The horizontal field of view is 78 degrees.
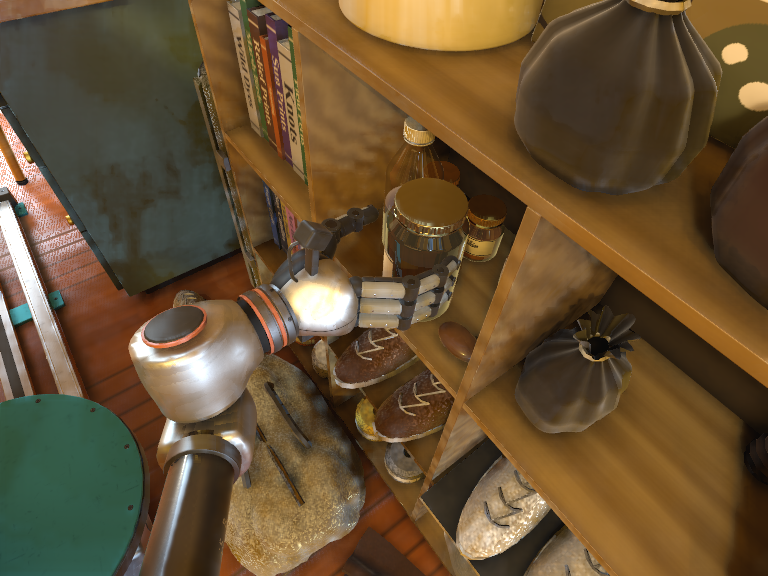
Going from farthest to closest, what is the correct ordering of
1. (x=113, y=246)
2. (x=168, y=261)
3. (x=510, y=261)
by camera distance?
(x=168, y=261)
(x=113, y=246)
(x=510, y=261)

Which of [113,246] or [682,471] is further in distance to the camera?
[113,246]

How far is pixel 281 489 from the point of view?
803 mm

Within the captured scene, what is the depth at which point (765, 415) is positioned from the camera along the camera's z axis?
496mm

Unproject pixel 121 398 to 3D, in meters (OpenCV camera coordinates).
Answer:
(-0.630, 0.265, 1.127)

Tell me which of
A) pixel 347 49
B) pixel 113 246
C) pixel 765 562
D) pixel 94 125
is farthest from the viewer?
pixel 113 246

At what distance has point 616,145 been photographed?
0.25 m

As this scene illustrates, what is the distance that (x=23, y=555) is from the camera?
0.70 meters

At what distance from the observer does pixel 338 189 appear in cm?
62.5

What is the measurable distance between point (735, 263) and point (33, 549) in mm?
945

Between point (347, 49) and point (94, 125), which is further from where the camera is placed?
point (94, 125)

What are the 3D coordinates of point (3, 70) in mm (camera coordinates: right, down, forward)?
(-638, -365, 788)

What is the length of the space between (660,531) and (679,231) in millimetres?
325

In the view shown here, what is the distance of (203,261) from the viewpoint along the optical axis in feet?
4.38

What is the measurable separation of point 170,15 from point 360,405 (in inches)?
34.26

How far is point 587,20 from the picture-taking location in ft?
0.85

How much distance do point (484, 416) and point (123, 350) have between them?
1.04m

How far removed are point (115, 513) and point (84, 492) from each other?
6.8cm

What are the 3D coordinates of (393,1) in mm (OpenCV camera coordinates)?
(8, -235, 385)

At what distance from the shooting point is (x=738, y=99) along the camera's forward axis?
317 millimetres

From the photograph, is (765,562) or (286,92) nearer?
(765,562)

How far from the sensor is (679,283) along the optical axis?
0.25m

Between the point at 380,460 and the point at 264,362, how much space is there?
0.35m
